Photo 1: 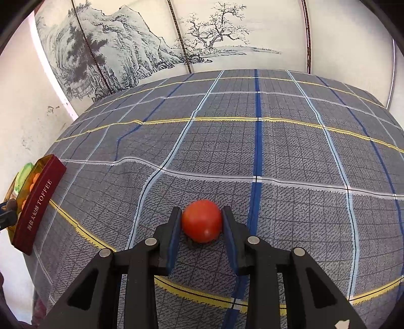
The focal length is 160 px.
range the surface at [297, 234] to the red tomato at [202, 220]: 7.8 cm.
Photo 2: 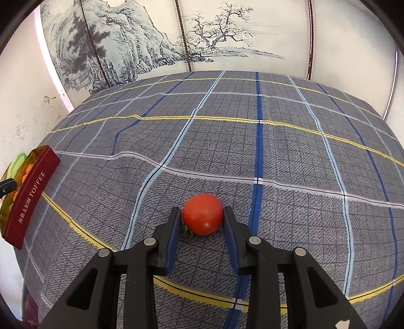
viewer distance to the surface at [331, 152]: 15.3 cm.
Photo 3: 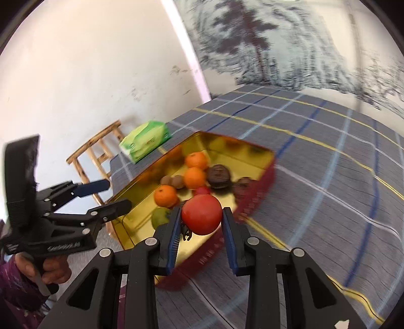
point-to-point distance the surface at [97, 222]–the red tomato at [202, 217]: 10.4 cm.
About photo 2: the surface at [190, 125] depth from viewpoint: 22.4 cm.
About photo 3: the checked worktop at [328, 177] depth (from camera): 19.3 cm.
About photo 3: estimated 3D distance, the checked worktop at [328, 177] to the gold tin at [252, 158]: 14.1 cm.
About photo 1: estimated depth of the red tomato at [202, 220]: 10.3 cm.
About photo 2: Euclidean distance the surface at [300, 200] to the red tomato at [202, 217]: 9.5 cm.
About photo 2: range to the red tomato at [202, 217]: 10.3 cm.
